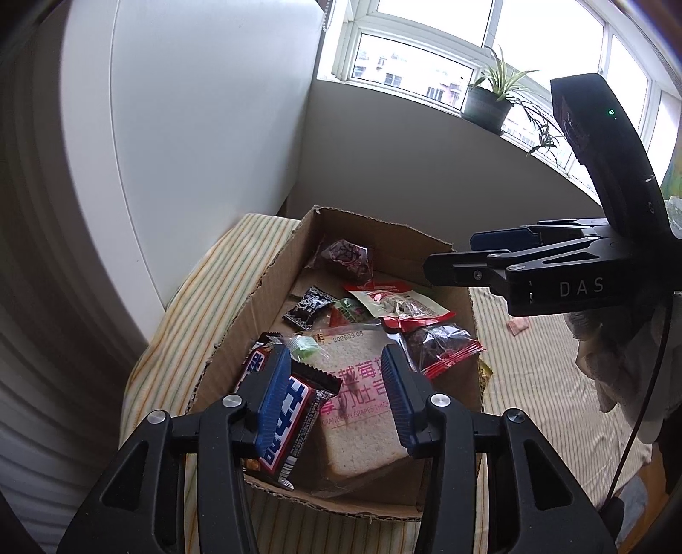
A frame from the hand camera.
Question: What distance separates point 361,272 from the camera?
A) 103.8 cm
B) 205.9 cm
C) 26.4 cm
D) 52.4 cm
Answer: C

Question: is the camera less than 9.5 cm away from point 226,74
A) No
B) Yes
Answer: A

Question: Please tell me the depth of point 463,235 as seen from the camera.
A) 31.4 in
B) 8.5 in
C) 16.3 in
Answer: A

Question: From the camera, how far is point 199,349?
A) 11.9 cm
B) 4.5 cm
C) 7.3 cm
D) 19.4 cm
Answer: D

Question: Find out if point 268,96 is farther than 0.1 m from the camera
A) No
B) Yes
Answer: B

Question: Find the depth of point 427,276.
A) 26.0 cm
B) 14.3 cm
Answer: B

